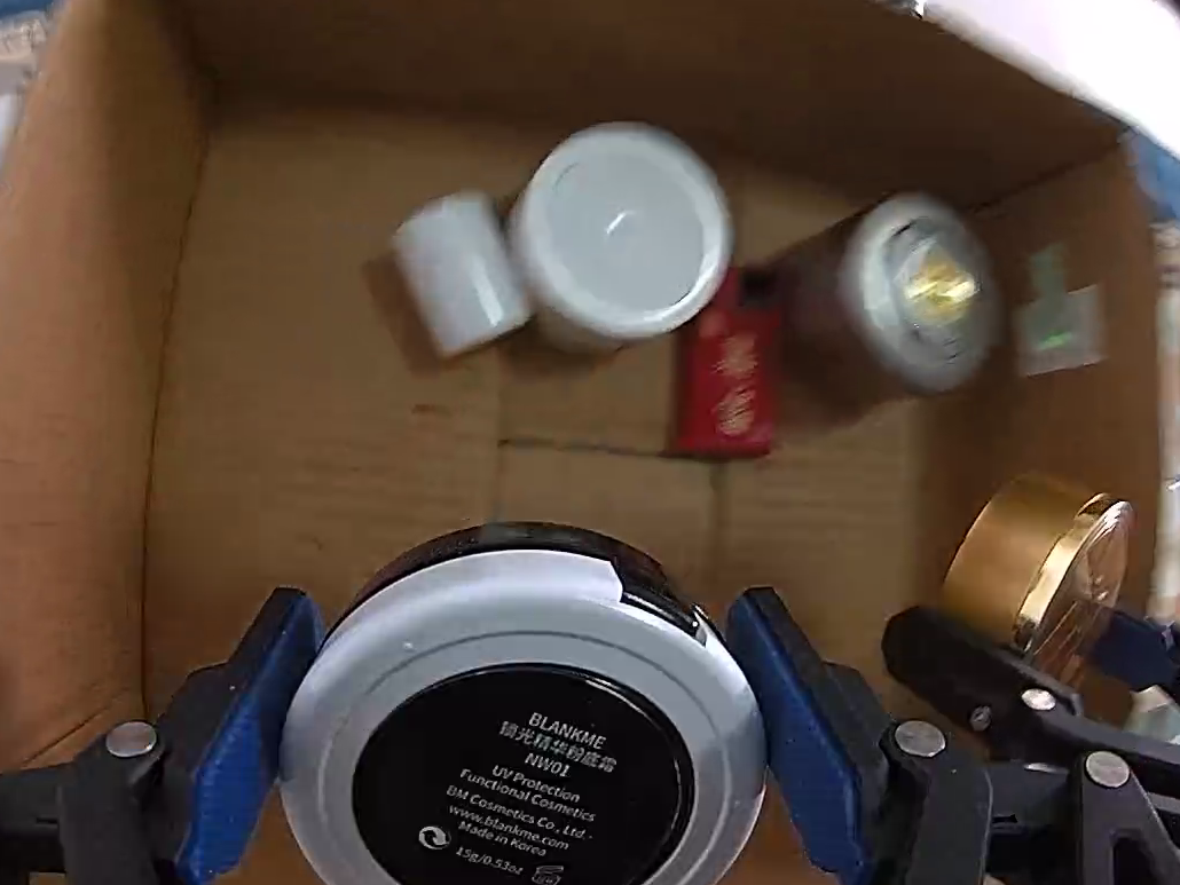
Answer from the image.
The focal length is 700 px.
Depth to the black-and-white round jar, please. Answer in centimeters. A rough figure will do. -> 9 cm
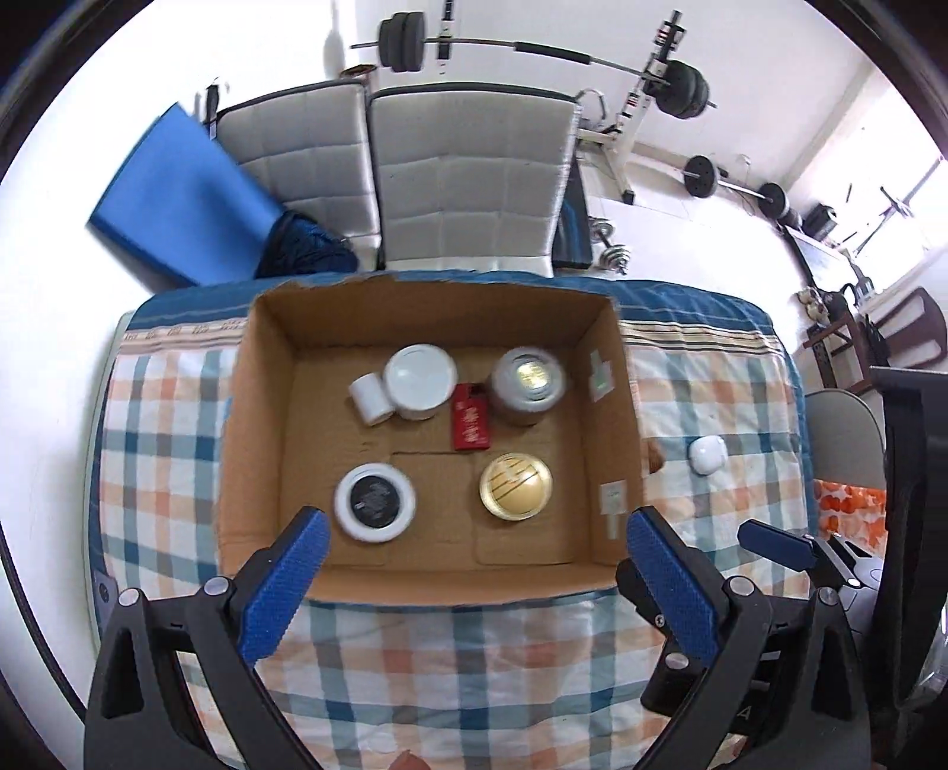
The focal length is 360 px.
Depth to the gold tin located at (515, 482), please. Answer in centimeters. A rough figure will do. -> 32 cm
